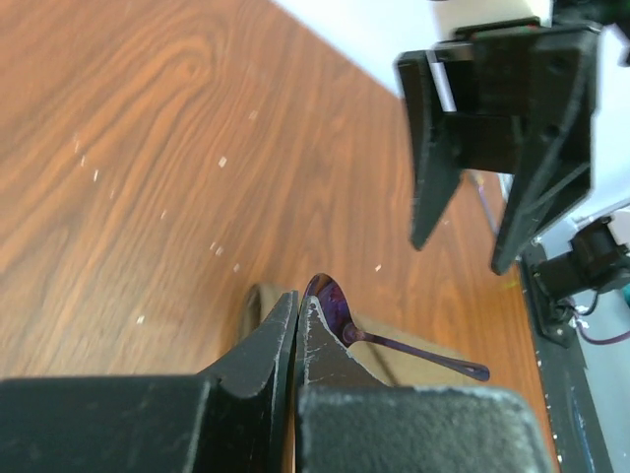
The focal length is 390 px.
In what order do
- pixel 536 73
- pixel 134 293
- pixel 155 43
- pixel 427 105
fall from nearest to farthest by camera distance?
pixel 536 73
pixel 427 105
pixel 134 293
pixel 155 43

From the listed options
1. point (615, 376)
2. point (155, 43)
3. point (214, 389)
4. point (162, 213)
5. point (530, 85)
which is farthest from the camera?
point (615, 376)

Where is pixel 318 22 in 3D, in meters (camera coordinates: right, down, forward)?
(-0.005, -0.359, 0.630)

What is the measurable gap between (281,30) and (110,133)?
1.090ft

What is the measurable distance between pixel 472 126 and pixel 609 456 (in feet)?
1.69

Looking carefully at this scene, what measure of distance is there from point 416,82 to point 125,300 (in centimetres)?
23.3

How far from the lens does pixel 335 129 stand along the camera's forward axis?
0.50 meters

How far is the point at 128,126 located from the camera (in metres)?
0.32

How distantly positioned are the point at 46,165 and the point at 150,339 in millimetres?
143

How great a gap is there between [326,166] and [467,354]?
271 mm

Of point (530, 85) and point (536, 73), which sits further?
point (530, 85)

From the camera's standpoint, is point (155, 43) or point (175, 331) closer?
point (175, 331)

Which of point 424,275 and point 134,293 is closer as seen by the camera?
point 134,293

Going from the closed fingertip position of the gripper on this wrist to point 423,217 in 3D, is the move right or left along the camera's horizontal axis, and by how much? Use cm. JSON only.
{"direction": "right", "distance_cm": 7.6}

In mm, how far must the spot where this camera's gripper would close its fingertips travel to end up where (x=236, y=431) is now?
100

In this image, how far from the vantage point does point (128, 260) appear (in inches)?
10.57

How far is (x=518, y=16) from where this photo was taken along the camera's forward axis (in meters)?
0.20

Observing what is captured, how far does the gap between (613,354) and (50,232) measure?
0.83m

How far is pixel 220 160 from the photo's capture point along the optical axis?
1.184ft

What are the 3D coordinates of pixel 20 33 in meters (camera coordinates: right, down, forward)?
(-0.240, -0.165, 0.304)

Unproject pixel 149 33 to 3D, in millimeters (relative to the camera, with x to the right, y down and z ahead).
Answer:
(-175, -210, 386)

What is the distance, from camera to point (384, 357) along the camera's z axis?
327 mm

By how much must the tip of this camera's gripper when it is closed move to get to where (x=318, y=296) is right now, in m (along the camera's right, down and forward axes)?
(0.007, -0.002, 0.007)

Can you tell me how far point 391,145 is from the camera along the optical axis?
56.5cm

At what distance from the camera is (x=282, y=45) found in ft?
1.71

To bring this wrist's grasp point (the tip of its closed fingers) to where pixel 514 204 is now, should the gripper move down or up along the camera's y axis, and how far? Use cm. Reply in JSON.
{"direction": "up", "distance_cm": 4.3}

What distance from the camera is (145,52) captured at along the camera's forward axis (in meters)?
0.37
